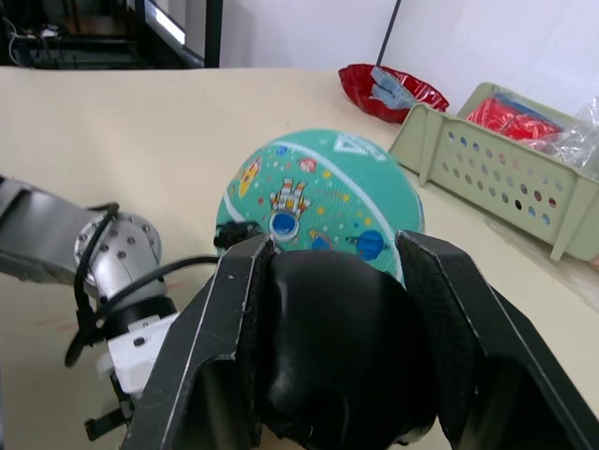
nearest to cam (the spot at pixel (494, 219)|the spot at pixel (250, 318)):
spot at pixel (250, 318)
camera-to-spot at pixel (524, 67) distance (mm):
728
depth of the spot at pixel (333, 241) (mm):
240
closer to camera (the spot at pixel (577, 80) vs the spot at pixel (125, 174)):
spot at pixel (125, 174)
